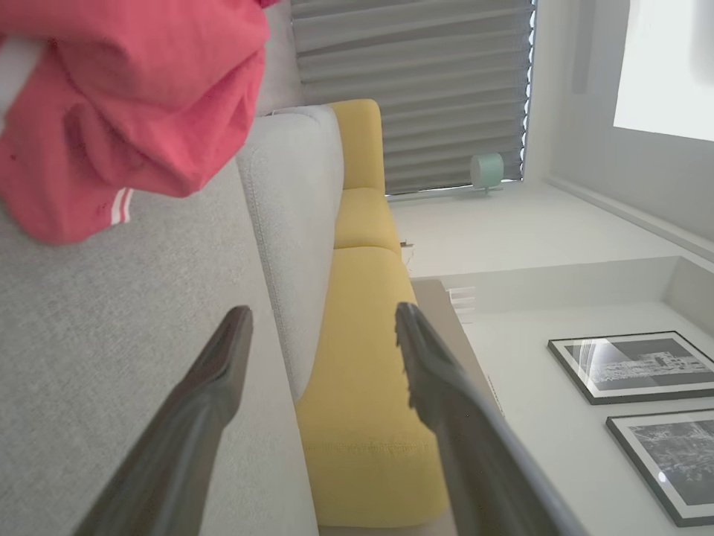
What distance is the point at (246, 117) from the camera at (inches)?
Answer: approx. 6.8 in
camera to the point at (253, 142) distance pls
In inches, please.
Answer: approx. 24.5 in
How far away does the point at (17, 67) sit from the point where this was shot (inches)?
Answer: approx. 3.3 in
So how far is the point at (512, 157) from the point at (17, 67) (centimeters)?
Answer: approx. 422.8 cm
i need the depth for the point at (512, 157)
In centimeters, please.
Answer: approx. 383.7 cm
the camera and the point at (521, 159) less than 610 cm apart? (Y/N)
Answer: Y
